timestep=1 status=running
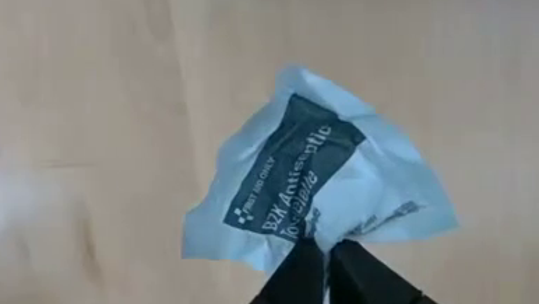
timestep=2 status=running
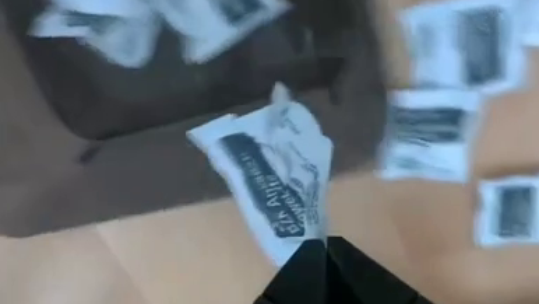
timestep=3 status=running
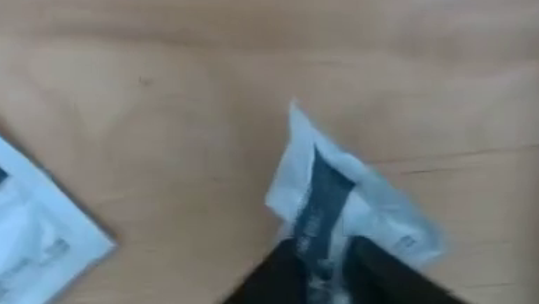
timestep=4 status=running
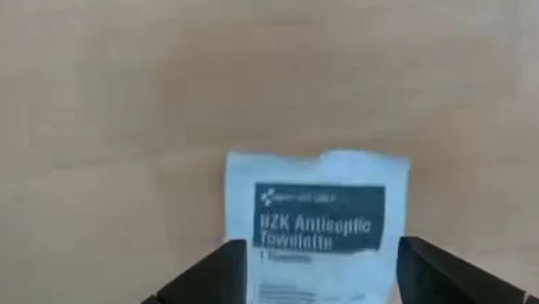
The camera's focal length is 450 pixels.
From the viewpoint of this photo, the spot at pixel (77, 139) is 12.4 cm away.
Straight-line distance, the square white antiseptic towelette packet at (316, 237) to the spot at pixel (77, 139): 7.2 cm.
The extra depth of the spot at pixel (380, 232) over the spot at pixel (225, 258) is 4.0 cm.
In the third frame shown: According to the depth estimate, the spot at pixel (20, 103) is 9.2 cm from the camera.
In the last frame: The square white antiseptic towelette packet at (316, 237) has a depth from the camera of 13.0 cm.
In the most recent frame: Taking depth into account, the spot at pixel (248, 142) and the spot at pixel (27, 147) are 6.1 cm apart.
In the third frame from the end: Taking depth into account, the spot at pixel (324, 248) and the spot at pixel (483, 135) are 18.2 cm apart.
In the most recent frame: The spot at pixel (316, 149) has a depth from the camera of 12.3 cm.
